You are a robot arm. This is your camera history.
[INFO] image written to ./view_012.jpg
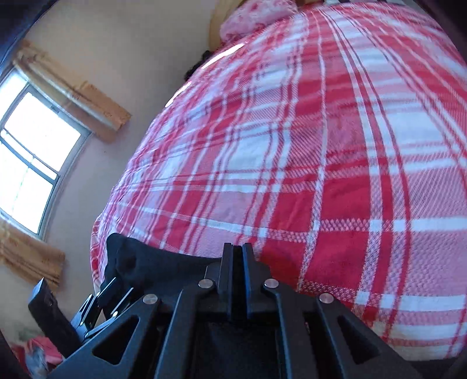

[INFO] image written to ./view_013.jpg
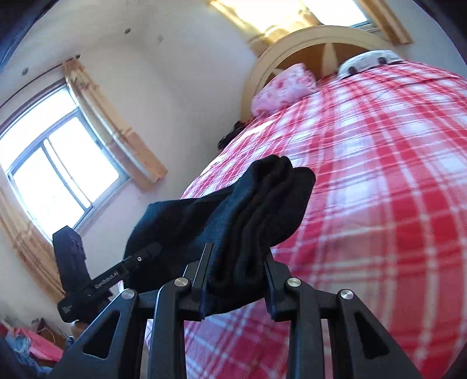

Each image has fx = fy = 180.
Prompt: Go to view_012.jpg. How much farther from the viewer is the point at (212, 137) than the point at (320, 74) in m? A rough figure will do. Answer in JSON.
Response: {"result_m": 0.09}

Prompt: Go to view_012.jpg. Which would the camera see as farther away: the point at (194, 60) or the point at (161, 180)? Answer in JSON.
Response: {"result": "point at (194, 60)"}

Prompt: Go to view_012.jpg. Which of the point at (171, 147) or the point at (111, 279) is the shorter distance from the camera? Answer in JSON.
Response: {"result": "point at (111, 279)"}

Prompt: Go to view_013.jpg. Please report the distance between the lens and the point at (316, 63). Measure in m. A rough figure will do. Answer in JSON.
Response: {"result_m": 1.12}

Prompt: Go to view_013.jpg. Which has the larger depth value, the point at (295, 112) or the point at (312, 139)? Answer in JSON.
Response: {"result": "point at (295, 112)"}

